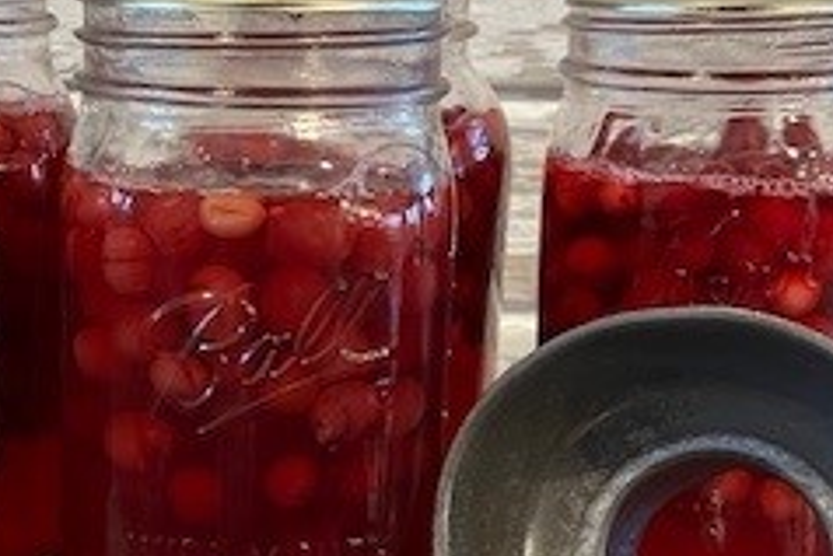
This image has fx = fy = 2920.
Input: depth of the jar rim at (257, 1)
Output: About 63.9 centimetres.
